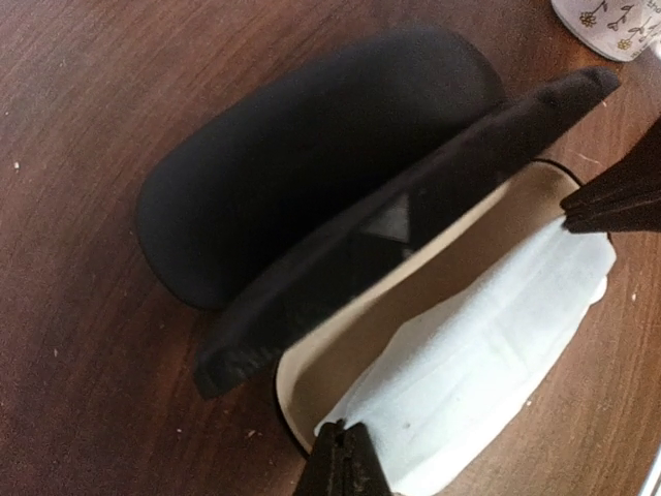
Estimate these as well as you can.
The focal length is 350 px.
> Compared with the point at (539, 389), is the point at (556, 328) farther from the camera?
No.
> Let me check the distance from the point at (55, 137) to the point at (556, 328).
Approx. 25.6 cm.
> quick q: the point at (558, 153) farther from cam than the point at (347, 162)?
Yes.
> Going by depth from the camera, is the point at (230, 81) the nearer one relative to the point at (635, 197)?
No.
